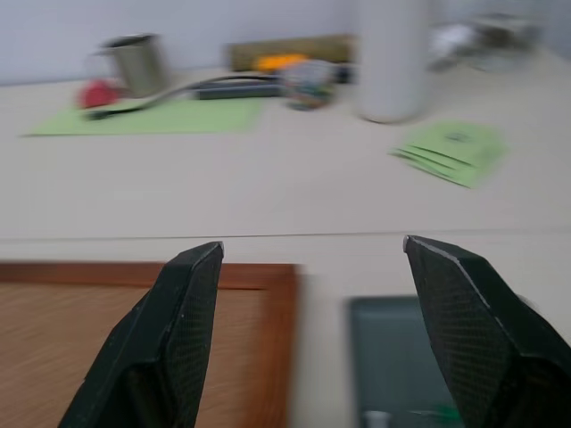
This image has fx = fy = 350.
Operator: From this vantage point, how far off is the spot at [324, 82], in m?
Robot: The camera is 0.409 meters from the spot at [324, 82].
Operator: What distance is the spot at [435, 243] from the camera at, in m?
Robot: Estimated at 0.091 meters.
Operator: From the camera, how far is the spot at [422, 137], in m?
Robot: About 0.336 meters.
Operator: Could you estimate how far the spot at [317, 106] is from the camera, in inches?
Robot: About 16.7 inches.
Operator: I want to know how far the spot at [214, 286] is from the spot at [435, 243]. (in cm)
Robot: ~5.8 centimeters
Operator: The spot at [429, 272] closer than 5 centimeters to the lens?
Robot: No.
